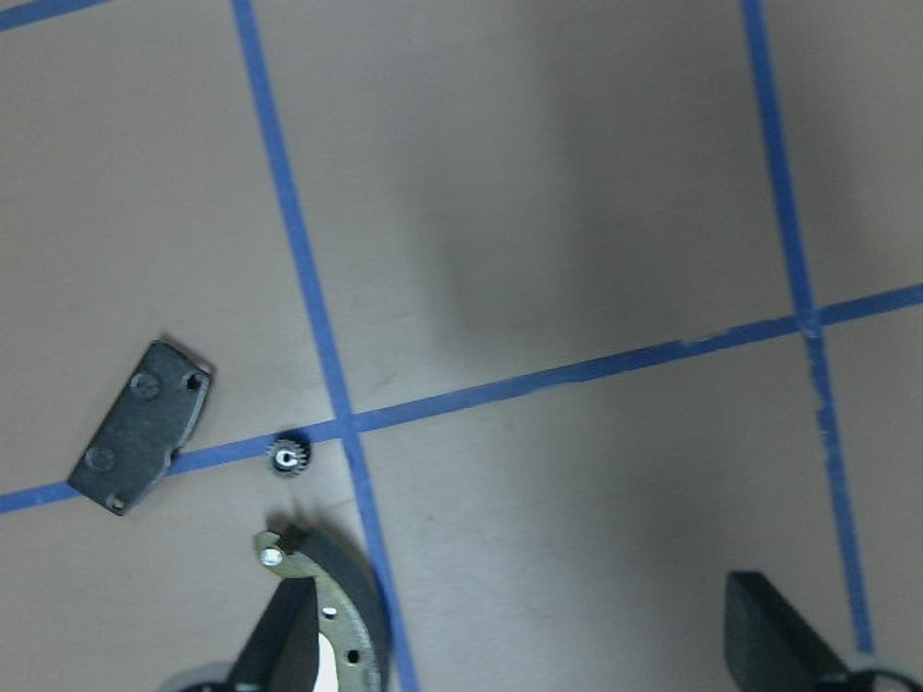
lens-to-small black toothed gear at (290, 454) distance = 34.6 cm
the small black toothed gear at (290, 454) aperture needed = 2.0 cm
